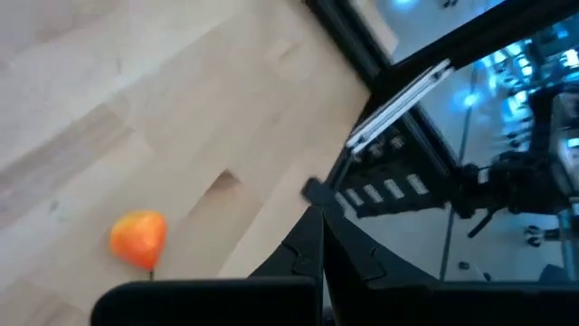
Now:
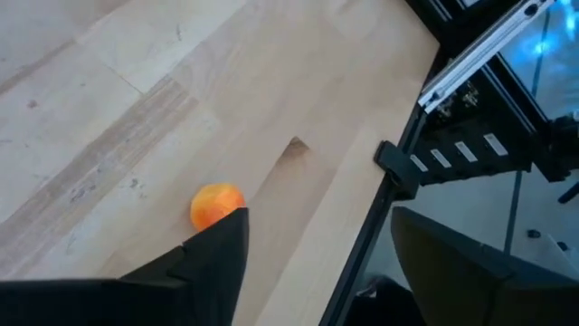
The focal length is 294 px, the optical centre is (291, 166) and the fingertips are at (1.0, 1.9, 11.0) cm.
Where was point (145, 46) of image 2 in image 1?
[82, 75]
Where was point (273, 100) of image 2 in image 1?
[207, 135]
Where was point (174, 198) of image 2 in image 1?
[95, 223]
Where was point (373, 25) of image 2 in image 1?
[310, 72]
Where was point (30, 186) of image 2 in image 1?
out of view
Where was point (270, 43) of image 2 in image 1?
[209, 82]
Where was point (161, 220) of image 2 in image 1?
[79, 245]
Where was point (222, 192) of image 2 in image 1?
[144, 219]
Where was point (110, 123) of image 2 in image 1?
[34, 147]
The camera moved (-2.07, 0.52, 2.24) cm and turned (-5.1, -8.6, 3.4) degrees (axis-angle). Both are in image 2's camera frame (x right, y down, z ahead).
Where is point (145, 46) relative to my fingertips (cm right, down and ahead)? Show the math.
Match in image 1: (82, 75)
Lens distortion: small
With the camera's turn undone = (82, 75) rotated by (5.1, 8.6, -3.4) degrees = (132, 66)
Disparity in y = 66 - 46 = 20 px
Pixels from centre = 66 - 166 = -100 px
Depth = (focal length × move down - pixels from centre × move ahead) / disparity = (294 × 0.52 - (-100) × 2.24) / 20 = (152.88 - (-224)) / 20 = 376.88 / 20 = 18.8 cm
Right of the camera = (x - centre x) × depth / focal length = (145 - 291) × 18.8 / 294 = -9.3 cm
Down from the camera = (y - centre y) × depth / focal length = (46 - 166) × 18.8 / 294 = -7.7 cm
From the fingertips = (right, down, depth) - fingertips = (-9.3, -7.7, 18.8) - (1.0, 1.9, 11.0) = (-10.3, -9.6, 7.8) cm
Between the fingers? no
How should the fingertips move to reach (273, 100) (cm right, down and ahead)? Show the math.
Match in image 1: (207, 135)
Lens distortion: small
With the camera's turn undone = (207, 135) rotated by (5.1, 8.6, -3.4) degrees = (250, 113)
Disparity in x = 250 - 273 = -23 px
Pixels from centre = 250 - 291 = -41 px
Depth = (focal length × move right - pixels from centre × move ahead) / disparity = (294 × (-2.07) - (-41) × 2.24) / (-23) = (-608.58 - (-91.84)) / (-23) = -516.74 / (-23) = 22.5 cm
Right of the camera = (x - centre x) × depth / focal length = (273 - 291) × 22.5 / 294 = -1.4 cm
Down from the camera = (y - centre y) × depth / focal length = (100 - 166) × 22.5 / 294 = -5.1 cm
From the fingertips = (right, down, depth) - fingertips = (-1.4, -5.1, 22.5) - (1.0, 1.9, 11.0) = (-2.4, -7.0, 11.5) cm
Between the fingers? no
